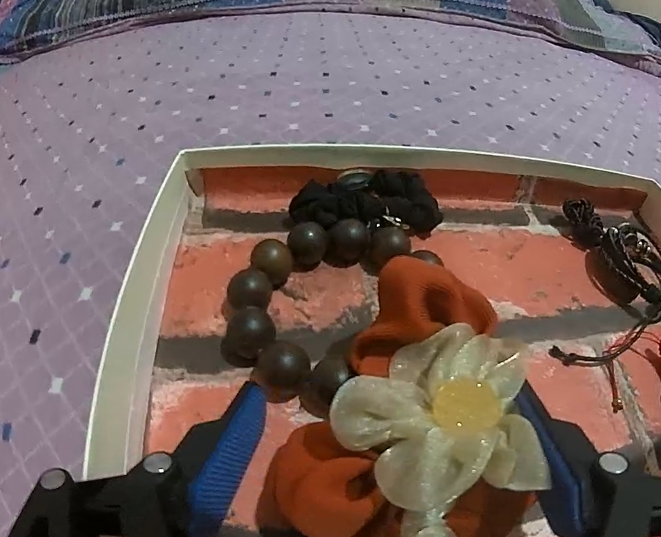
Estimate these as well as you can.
> In this picture, how far from the camera is the surface at 620,192?
22.8cm
> i need the depth for the surface at 263,236
19.8cm
> Can you tell how far the surface at 66,379 is from the camera?
13.9cm
> Nearer to camera: the surface at 590,375, or the surface at 86,227?
the surface at 590,375
> Camera-to-surface at 134,229 range?
20.4cm
> Determine the distance from the surface at 66,379 to the surface at 263,236.
11.9cm
> What's the distance from my viewpoint to the surface at 581,475?
6.2cm
